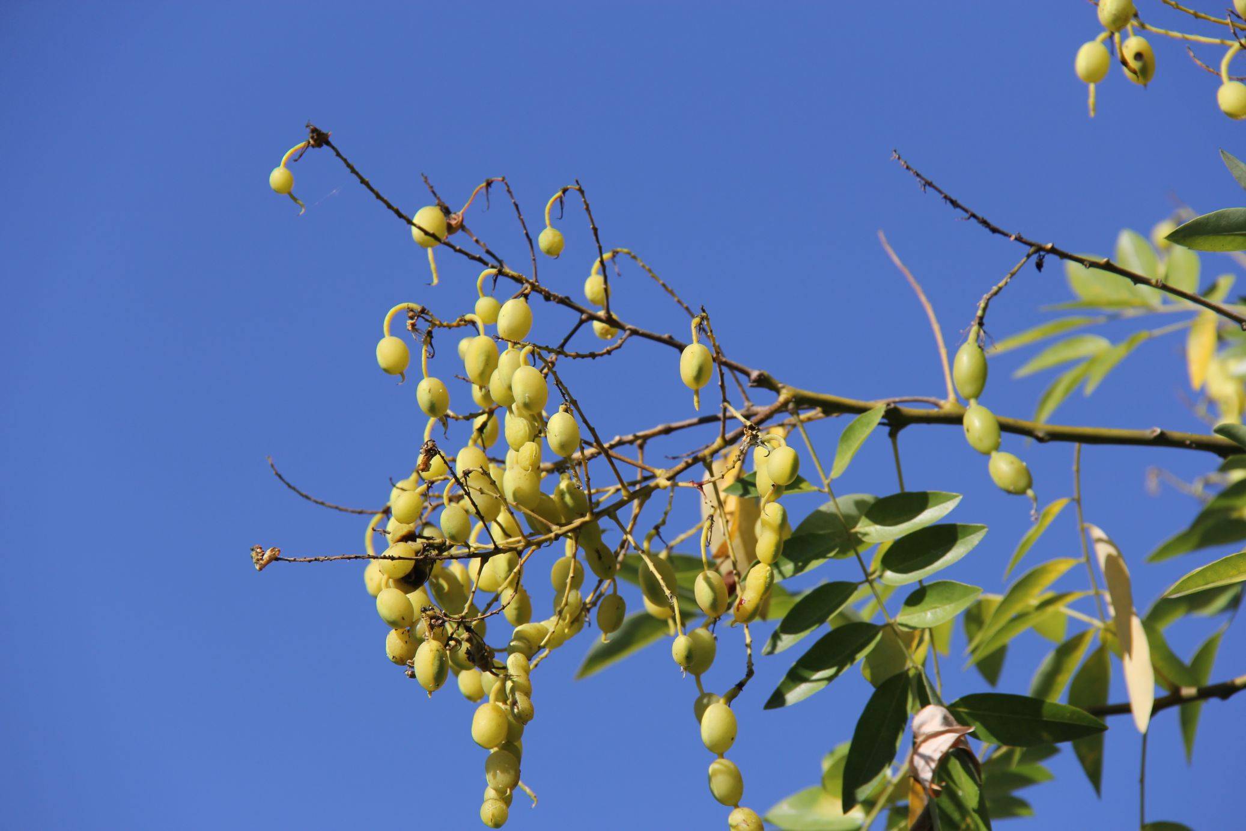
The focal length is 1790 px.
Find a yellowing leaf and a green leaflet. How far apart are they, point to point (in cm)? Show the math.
Yellowing leaf: at (1200, 347), depth ≈ 68.5 cm
Green leaflet: at (1023, 719), depth ≈ 46.5 cm
Gap in the image plane ≈ 15.7 cm
Depth gap = 68.5 − 46.5 = 22.0 cm
Straight-line distance = √(gap in the image plane² + depth gap²) = √(15.7² + 22.0²) = 27.0 cm
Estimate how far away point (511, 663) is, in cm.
43.5
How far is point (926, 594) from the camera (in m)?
0.476
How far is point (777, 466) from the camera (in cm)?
44.0
